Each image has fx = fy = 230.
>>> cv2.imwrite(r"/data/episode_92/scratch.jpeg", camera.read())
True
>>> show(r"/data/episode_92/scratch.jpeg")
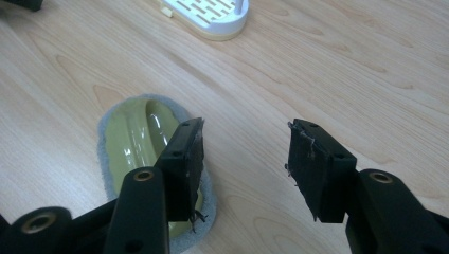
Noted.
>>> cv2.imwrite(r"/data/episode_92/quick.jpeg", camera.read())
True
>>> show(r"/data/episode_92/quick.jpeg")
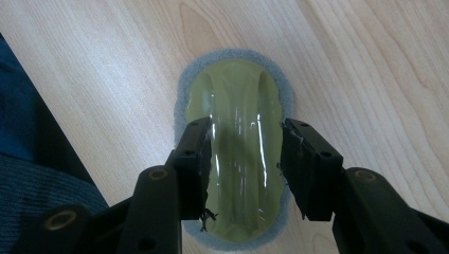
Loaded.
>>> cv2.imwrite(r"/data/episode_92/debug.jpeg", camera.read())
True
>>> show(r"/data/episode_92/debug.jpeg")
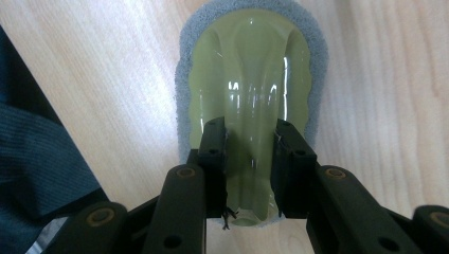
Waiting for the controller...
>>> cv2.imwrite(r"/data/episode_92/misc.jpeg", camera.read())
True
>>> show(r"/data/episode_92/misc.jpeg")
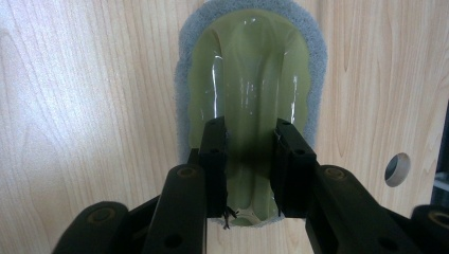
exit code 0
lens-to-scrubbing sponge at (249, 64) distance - 0.085 m.
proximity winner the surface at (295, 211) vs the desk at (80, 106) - The surface at (295, 211).
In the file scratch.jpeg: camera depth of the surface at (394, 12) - 0.305 m.
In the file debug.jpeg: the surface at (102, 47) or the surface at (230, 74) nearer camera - The surface at (230, 74).
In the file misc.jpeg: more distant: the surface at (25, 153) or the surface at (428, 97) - The surface at (428, 97).
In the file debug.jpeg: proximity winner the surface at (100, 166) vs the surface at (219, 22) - The surface at (219, 22).
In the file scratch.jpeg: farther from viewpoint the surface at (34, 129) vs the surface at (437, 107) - The surface at (437, 107).
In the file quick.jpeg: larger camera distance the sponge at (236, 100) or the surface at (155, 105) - The surface at (155, 105).
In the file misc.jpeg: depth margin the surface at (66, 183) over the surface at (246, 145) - 0.083 m.
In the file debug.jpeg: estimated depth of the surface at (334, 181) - 0.067 m.
